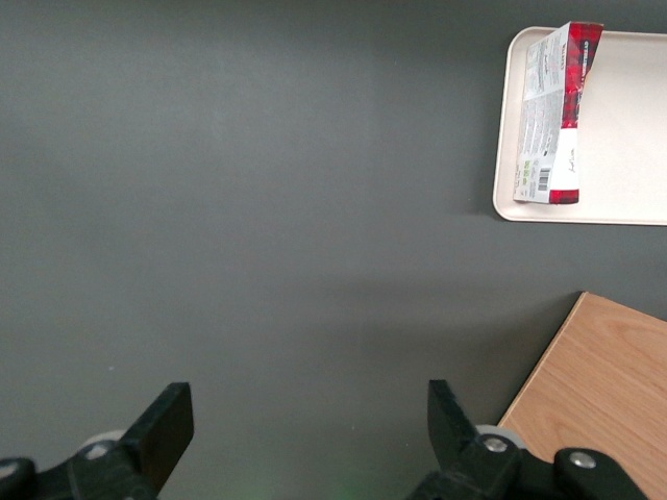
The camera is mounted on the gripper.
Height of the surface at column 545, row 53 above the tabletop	5 cm
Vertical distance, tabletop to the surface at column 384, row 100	0 cm
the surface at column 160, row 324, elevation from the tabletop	0 cm
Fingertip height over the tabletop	44 cm
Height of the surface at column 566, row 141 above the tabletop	10 cm
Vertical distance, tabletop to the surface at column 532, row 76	2 cm
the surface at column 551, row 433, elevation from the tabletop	11 cm
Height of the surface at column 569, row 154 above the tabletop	10 cm
